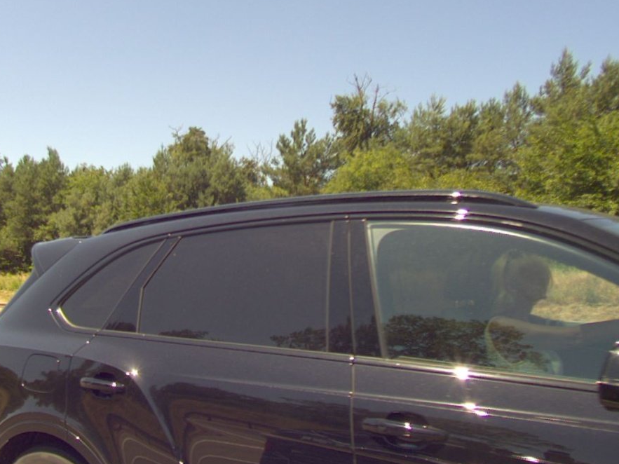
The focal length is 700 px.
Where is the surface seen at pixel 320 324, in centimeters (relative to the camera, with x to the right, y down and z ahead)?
(5, 43, 341)

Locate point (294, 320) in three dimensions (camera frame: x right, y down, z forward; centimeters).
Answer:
(-8, 43, 355)

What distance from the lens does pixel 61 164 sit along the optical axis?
65968 millimetres

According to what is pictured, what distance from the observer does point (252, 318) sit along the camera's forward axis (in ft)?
12.7

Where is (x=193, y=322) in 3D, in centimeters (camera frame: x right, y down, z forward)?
(-55, 42, 330)

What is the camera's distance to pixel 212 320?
3275 millimetres

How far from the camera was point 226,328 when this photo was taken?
11.5 ft

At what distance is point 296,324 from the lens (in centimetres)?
343

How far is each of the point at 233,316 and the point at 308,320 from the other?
18.9 inches

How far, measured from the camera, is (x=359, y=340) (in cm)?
314

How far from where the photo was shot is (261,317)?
12.8ft

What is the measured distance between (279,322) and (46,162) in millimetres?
74994

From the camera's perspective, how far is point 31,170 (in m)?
65.5

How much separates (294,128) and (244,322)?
52.4 metres

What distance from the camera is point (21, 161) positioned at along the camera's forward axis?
243 ft
